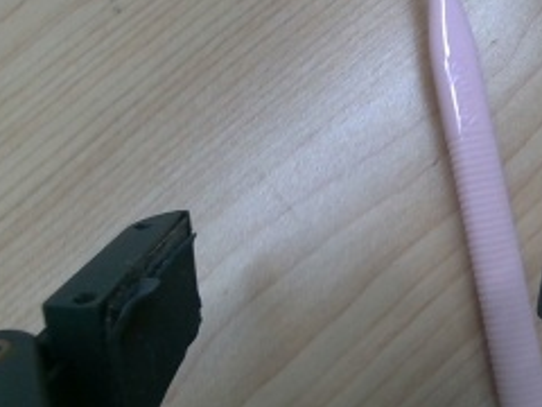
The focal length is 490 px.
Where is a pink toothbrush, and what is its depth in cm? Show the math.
Location: (516, 367)
Opposite edges: (464, 221), (510, 211)
Apparent size = √((510 - 464)² + (221 - 211)²) = 47 px
Actual size ≈ 1.2 cm
Depth = focal length · actual size / apparent size = 490 · 1.2 / 47 = 12.5 cm
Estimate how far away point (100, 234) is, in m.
0.138
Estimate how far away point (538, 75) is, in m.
0.139
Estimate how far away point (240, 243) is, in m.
0.137
